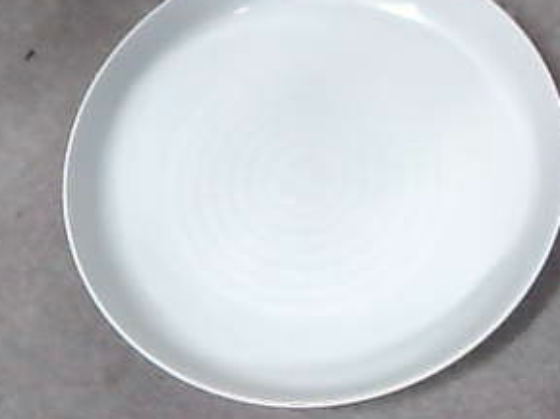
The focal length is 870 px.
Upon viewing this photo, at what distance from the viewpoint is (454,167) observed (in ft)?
1.085

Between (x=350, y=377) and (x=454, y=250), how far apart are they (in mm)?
60

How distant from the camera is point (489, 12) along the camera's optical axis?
0.340 meters

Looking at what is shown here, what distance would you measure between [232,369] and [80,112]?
0.122 m

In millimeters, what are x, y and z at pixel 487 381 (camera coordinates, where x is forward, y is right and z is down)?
(302, 70, 59)

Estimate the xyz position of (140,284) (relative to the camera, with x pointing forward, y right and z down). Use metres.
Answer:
(0.328, -0.053, 0.029)

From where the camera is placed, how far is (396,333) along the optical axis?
0.309 meters

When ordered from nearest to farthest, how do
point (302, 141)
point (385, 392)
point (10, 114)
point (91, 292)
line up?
point (385, 392) → point (91, 292) → point (302, 141) → point (10, 114)

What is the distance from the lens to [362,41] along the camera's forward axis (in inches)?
14.05

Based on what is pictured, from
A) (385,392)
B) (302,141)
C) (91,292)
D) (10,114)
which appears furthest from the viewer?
(10,114)

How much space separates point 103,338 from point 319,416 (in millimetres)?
88

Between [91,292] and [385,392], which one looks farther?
[91,292]

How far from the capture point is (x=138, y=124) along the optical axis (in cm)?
35.6

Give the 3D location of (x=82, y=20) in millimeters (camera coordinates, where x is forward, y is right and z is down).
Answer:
(386, -88, -84)

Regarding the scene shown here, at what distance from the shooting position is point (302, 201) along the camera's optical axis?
33.4 centimetres

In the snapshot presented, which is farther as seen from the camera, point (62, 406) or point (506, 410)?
point (62, 406)

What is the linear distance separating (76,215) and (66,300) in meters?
0.034

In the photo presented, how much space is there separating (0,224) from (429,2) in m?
0.194

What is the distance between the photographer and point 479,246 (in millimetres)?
317

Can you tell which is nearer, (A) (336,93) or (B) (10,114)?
(A) (336,93)

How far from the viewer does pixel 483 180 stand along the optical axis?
1.072 ft

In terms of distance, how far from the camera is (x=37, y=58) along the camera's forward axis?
1.252 feet

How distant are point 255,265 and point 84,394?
0.081m
